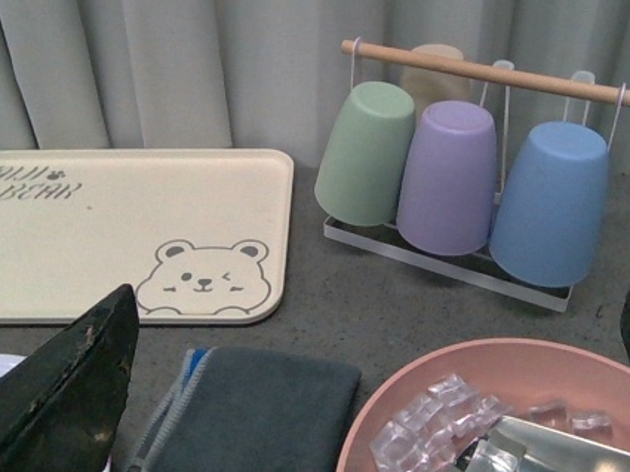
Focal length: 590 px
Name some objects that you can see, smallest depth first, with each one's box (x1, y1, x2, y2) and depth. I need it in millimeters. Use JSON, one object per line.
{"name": "clear plastic ice cube", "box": [394, 393, 443, 439], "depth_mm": 310}
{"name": "clear plastic ice cube", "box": [458, 395, 514, 444], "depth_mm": 311}
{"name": "clear plastic ice cube", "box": [427, 374, 480, 436], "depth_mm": 315}
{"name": "clear plastic ice cube", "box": [569, 411, 612, 441], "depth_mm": 317}
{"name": "clear plastic ice cube", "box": [526, 398, 569, 430], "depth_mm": 325}
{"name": "blue plastic cup", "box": [489, 122, 609, 288], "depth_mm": 416}
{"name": "purple plastic cup", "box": [396, 101, 497, 257], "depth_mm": 433}
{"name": "green plastic cup", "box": [314, 82, 415, 227], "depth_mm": 475}

